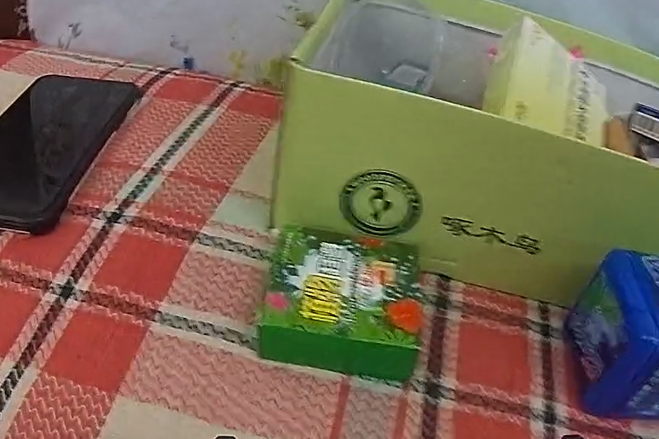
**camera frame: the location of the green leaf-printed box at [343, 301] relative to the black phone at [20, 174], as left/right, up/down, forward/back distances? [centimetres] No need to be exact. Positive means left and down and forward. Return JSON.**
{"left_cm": -16, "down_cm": 6, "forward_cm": -2}

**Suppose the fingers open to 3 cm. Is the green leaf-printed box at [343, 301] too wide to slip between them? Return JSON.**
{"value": true}

